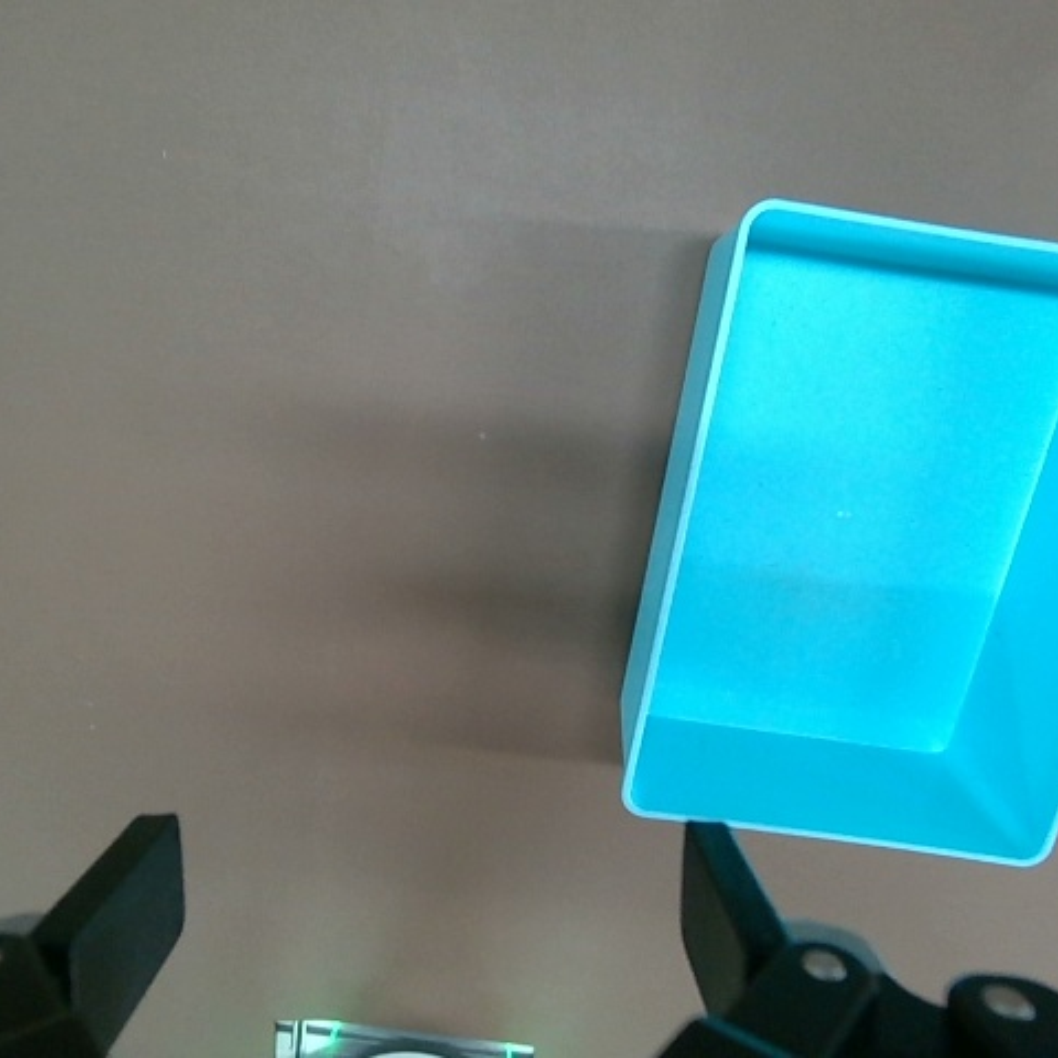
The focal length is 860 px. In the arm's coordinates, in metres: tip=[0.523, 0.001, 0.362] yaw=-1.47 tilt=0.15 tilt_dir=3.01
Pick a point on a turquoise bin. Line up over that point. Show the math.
Turquoise bin: pixel (935, 457)
Going straight down, the gripper lands at: (492, 476)
Gap right in the picture ≈ 0.263 m
Gap up in the picture ≈ 0.012 m
Picture right, in the arm's axes = (cos(yaw), sin(yaw)) = (cos(-1.47), sin(-1.47)) = (0.101, -0.995)
Picture up, in the arm's axes = (-sin(yaw), cos(yaw)) = (0.995, 0.101)
Move = gap right × picture right + gap up × picture up = 0.263 × (0.101, -0.995) + 0.012 × (0.995, 0.101) = (0.039, -0.260) m
Target = tip + move = (0.523, 0.001) + (0.039, -0.260) = (0.562, -0.259) m
Length of the move = √(0.039² + (-0.260)²) = 0.263 m
Already lined up (within 0.02 m)? 0.263 ≥ 0.02, so no
